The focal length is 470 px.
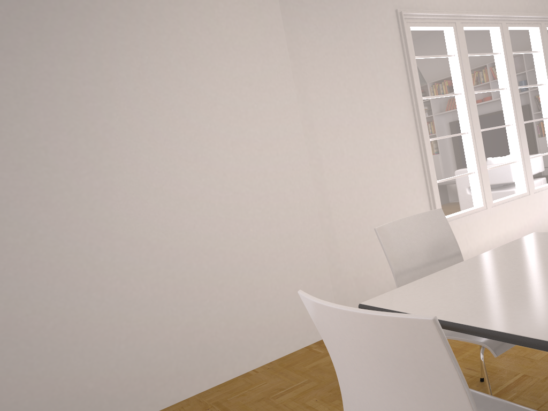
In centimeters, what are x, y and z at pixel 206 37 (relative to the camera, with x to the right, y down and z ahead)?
(-44, -104, 314)

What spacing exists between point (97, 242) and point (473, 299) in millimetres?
2015

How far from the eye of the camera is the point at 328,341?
132 centimetres

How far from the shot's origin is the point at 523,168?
5272mm

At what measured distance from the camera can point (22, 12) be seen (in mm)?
2576

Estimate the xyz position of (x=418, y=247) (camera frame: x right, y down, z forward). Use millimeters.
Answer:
(699, 252, 2301)

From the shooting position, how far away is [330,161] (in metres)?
3.85

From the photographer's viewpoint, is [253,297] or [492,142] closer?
[253,297]

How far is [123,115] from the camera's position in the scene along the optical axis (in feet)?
9.26

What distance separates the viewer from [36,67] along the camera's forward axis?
2.59 meters

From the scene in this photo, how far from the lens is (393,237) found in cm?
225

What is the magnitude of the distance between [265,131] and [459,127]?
2.45 meters

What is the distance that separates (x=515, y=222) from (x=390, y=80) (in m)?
2.22

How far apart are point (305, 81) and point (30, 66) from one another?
78.2 inches

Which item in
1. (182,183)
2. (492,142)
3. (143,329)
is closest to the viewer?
(143,329)

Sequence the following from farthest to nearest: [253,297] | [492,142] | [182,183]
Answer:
[492,142], [253,297], [182,183]

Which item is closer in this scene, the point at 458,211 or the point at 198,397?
the point at 198,397

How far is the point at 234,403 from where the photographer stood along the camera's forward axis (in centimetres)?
274

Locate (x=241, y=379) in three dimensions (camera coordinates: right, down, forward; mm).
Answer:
(-212, 1184, 3059)

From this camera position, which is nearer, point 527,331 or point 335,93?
point 527,331

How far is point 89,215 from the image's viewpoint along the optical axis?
2693 millimetres

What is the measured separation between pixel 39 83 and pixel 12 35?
0.92 ft

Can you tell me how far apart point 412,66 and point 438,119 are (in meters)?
0.59
